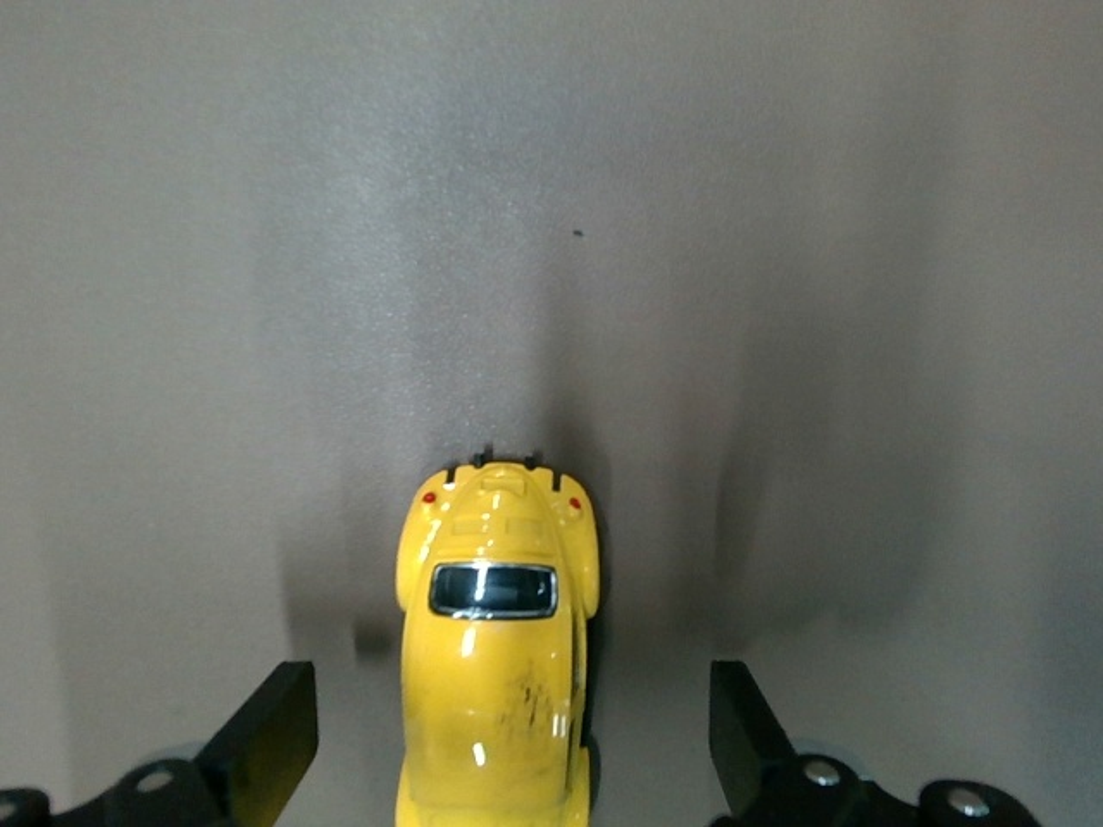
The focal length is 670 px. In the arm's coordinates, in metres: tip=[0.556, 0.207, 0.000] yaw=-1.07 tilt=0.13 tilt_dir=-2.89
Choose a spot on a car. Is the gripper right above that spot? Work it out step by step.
Car: pixel (497, 665)
Going straight down, the gripper lands at: (514, 673)
Gap right in the picture ≈ -0.001 m
Gap up in the picture ≈ 0.020 m
Picture right, in the arm's axes = (cos(yaw), sin(yaw)) = (cos(-1.07), sin(-1.07)) = (0.480, -0.877)
Picture up, in the arm's axes = (-sin(yaw), cos(yaw)) = (0.877, 0.480)
Move = gap right × picture right + gap up × picture up = -0.001 × (0.480, -0.877) + 0.020 × (0.877, 0.480) = (0.017, 0.010) m
Target = tip + move = (0.556, 0.207) + (0.017, 0.010) = (0.573, 0.217) m
Length of the move = √(0.017² + 0.010²) = 0.01972 m
Lined up (within 0.02 m)? 0.01972 < 0.02, so yes
